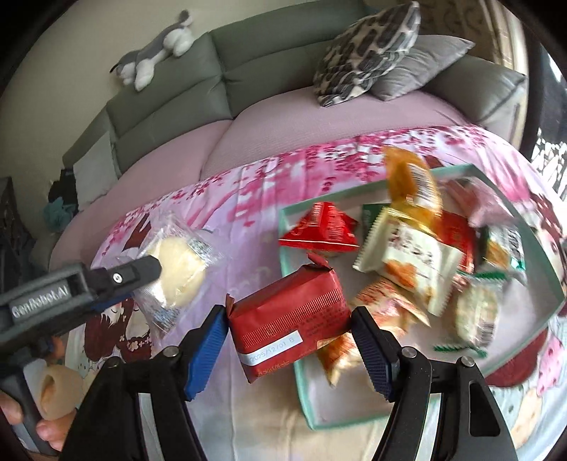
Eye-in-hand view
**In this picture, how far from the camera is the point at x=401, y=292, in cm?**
15.5cm

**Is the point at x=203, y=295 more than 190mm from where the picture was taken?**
yes

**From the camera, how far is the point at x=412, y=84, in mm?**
377mm

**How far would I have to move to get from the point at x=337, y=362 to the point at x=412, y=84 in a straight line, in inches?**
25.1in

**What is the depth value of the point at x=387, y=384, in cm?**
6.2cm

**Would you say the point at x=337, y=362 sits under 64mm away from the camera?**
no

